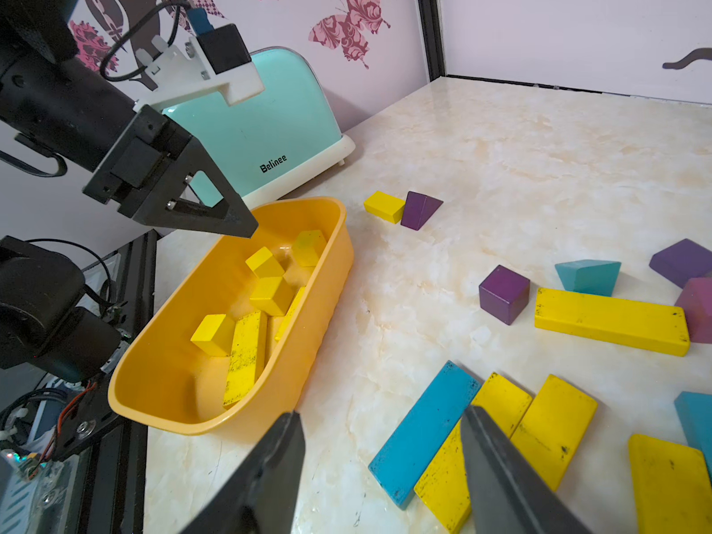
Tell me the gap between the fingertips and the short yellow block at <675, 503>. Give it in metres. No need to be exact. The short yellow block at <675, 503> is 0.17 m away.
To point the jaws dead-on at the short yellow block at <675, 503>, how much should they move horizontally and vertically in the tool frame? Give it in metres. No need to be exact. The sideways and vertical offset from the gripper's axis to the short yellow block at <675, 503> is 0.15 m right and 0.08 m down.
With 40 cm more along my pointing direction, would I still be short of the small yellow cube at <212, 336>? no
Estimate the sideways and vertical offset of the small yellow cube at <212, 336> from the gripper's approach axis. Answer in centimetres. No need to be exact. The alignment correction needed for the small yellow cube at <212, 336> in gripper coordinates is 17 cm left and 11 cm down.
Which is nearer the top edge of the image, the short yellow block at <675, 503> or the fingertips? The fingertips are nearer the top of the image than the short yellow block at <675, 503>.
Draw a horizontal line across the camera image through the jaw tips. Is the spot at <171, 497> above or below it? In the camera image, the spot at <171, 497> is below the jaw tips.
